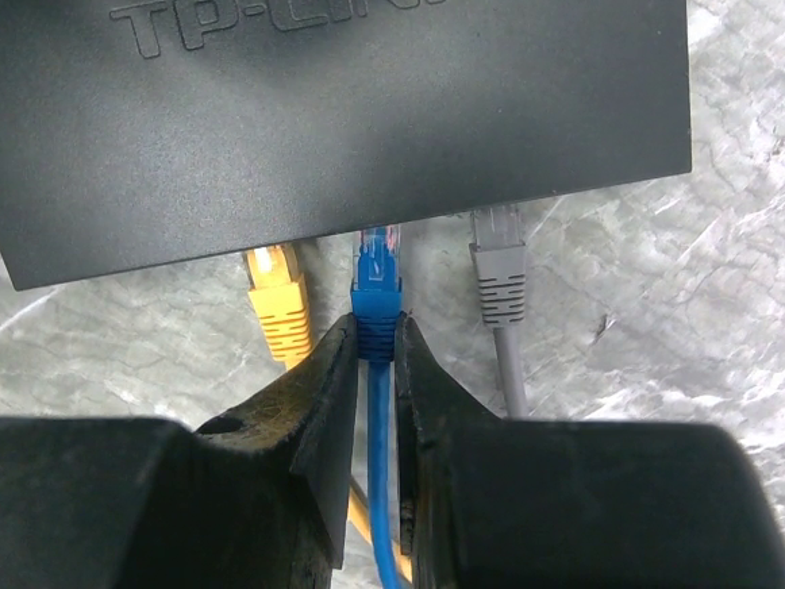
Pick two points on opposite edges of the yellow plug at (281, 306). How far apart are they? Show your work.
Actual span: about 1.3 cm
Opposite edges: (256, 311), (306, 303)
Apparent span = sqrt((306 - 256)^2 + (311 - 303)^2) = 51 px
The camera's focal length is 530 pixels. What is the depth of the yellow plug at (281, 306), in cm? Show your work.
Distance from the camera = focal length * actual span / apparent span = 530 * 1.3 / 51 = 13.5 cm
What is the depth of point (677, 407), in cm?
16.1
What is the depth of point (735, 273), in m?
0.151
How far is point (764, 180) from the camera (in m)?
0.144
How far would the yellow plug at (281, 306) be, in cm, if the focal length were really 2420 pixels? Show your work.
Distance from the camera = focal length * actual span / apparent span = 2420 * 1.3 / 51 = 61.7 cm
